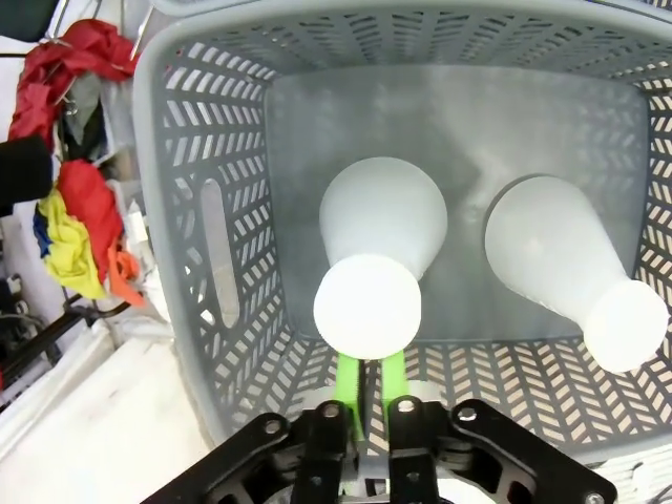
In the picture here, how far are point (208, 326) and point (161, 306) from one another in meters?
1.310

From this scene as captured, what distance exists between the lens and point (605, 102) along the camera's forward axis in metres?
0.204

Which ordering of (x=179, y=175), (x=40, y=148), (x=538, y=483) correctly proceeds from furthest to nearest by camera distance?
(x=40, y=148) > (x=179, y=175) > (x=538, y=483)

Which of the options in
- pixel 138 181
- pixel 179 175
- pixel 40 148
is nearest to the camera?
pixel 179 175

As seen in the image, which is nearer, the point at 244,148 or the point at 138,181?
the point at 244,148

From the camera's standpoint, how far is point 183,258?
6.53 inches

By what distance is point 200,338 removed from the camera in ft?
0.588

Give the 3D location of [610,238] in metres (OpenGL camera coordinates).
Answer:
(0.202, 0.014, -0.236)

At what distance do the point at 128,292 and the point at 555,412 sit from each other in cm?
132.2

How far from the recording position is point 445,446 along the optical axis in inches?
3.71

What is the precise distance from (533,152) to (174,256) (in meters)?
0.225

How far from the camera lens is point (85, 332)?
148.5 cm

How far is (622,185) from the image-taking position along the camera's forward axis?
22.1cm

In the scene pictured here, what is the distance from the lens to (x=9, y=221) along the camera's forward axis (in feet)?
4.790

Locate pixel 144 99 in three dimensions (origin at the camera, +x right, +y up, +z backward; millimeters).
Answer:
(-81, 65, -134)

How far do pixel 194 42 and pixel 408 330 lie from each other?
141 millimetres

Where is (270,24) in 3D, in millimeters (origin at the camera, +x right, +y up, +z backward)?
(-27, 91, -128)

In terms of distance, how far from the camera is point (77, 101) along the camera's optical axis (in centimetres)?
99.9

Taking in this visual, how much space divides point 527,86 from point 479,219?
0.321 feet

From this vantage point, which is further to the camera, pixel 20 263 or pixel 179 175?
pixel 20 263

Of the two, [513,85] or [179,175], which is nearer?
[179,175]

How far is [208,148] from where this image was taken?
0.181 metres

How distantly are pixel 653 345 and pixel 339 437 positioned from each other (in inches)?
5.22
